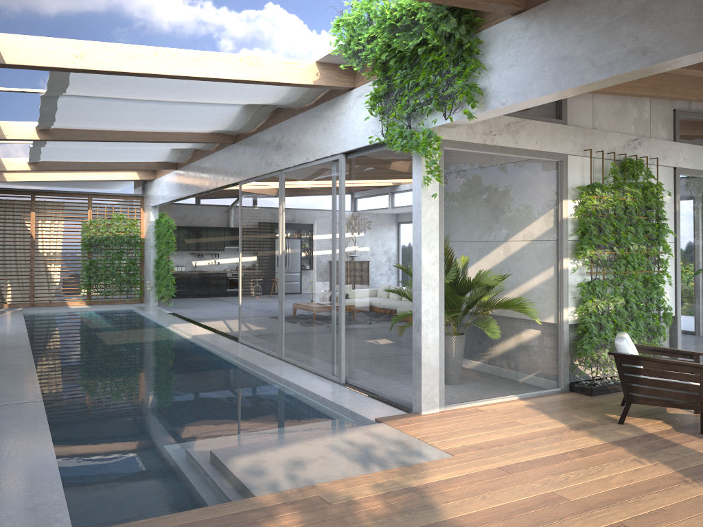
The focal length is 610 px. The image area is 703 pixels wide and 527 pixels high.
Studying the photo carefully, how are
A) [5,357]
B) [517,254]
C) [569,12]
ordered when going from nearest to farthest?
[569,12]
[517,254]
[5,357]

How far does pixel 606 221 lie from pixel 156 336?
26.7 ft

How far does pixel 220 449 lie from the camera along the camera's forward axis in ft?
15.8

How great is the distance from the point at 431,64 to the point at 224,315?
1018 centimetres

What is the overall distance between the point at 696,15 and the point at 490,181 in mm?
2926

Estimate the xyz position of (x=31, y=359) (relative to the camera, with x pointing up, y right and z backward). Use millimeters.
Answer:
(-1353, -4492, -8538)

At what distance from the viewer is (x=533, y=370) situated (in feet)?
21.7

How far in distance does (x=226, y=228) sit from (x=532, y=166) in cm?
1487

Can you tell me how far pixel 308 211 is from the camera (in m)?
7.98

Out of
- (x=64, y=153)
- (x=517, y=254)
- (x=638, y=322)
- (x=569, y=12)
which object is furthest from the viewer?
(x=64, y=153)

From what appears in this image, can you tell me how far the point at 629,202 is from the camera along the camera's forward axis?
7044 mm

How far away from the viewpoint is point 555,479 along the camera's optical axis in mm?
4209

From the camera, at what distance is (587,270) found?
6.82 meters

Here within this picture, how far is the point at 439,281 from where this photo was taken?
5924 mm

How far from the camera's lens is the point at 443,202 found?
19.4 feet

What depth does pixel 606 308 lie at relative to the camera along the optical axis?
282 inches

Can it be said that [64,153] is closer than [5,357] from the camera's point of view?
No

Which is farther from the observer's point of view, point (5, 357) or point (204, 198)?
point (204, 198)

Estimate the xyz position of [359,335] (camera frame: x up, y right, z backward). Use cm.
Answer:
(-84, 9, -702)

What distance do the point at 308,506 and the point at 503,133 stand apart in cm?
423

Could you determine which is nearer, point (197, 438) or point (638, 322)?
point (197, 438)

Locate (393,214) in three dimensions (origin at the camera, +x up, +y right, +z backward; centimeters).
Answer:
(51, 44, -637)

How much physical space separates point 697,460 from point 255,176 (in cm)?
714
